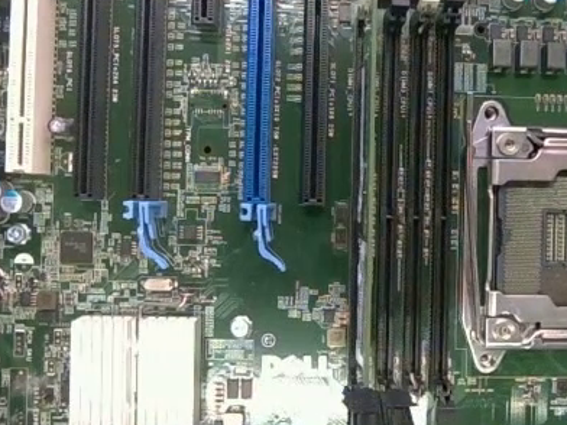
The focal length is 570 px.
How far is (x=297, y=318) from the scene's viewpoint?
21.6 cm

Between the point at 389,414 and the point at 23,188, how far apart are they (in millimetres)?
163

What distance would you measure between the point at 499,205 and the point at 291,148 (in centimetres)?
8.2

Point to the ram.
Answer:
(362,190)

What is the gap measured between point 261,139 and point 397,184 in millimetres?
53

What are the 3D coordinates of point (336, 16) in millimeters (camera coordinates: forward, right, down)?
(214, 20, -75)

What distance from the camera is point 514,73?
209mm

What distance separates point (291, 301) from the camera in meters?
0.22

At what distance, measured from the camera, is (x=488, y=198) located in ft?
0.68

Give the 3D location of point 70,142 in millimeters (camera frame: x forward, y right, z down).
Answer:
(221, -79, -26)

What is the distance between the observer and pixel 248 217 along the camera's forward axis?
20.4cm

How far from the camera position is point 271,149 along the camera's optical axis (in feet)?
0.70

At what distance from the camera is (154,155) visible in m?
0.22

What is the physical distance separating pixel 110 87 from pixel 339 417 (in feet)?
0.49

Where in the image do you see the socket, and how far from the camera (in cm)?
(566, 232), 20.6 cm

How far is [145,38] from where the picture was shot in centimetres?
21.7
